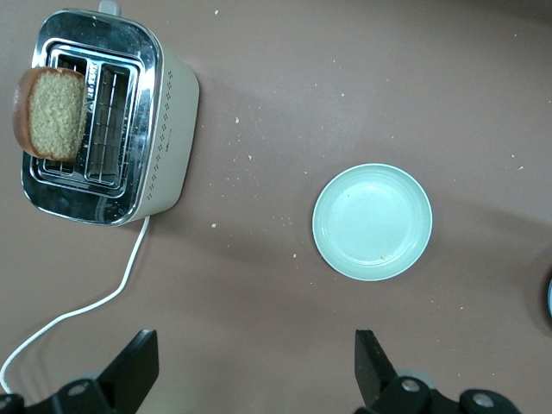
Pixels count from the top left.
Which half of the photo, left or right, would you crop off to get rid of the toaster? left
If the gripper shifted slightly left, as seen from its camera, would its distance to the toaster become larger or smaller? smaller
